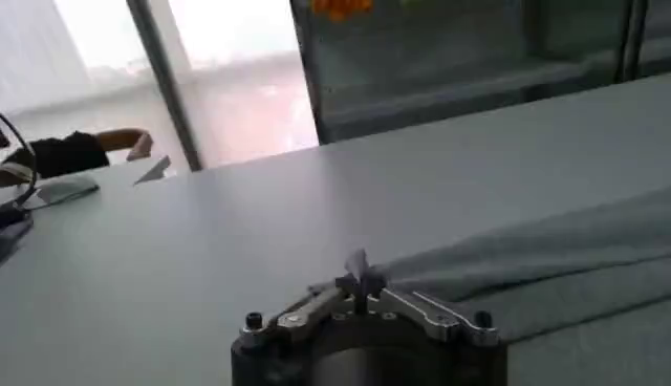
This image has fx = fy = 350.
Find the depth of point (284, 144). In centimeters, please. 175.1 centimeters.
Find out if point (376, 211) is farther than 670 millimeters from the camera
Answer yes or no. no
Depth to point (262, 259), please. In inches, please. 13.4 inches, roughly.
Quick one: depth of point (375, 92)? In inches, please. 50.7 inches, roughly.
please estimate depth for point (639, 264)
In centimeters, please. Roughly 23.8 centimeters.
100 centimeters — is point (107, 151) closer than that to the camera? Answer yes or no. no
